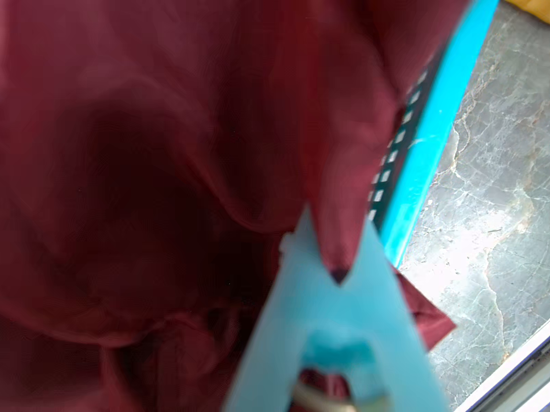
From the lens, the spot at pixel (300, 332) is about 6 cm away.
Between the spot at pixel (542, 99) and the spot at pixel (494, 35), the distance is 6 cm.
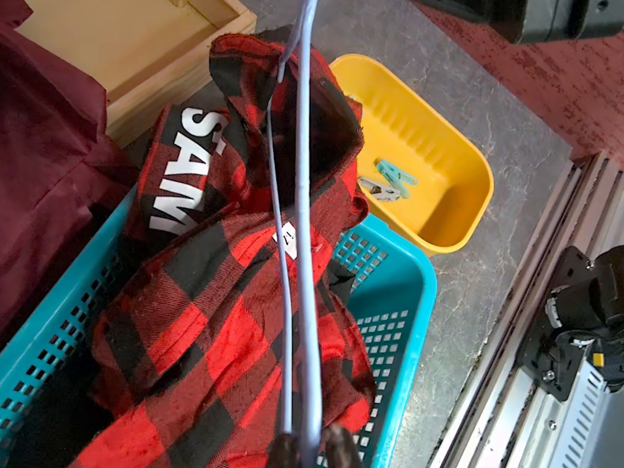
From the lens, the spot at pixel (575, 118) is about 68 cm away.
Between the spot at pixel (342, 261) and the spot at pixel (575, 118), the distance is 53 cm.
